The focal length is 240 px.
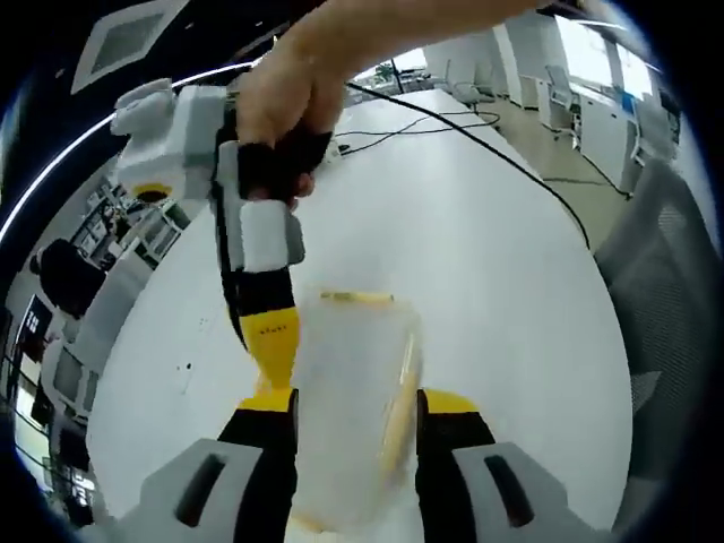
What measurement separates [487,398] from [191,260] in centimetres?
70.7

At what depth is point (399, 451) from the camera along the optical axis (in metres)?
0.159

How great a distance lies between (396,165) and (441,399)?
49.2 centimetres

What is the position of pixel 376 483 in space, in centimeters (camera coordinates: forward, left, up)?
(14.5, -1.4, -16.8)

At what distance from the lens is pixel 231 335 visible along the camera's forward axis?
1.014ft

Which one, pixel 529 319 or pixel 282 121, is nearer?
pixel 282 121

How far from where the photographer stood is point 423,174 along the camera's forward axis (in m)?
0.416

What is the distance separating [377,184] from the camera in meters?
0.441

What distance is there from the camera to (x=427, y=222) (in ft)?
1.070

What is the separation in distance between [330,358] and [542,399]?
0.213 metres

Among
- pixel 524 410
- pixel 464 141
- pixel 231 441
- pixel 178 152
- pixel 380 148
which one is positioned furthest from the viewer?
pixel 380 148

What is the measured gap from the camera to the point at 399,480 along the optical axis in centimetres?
14.2

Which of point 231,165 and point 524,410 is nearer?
point 231,165

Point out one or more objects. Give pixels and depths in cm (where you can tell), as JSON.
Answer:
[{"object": "white table", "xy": [499, 261], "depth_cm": 24.4}, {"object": "black cable", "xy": [501, 156]}, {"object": "container", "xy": [352, 396], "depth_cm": 20.6}]

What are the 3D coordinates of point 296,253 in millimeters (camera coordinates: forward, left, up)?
(130, 35, 15)

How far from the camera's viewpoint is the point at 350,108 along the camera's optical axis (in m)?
1.381

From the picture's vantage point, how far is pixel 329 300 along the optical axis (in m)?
0.291

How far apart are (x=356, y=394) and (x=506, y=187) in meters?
0.379
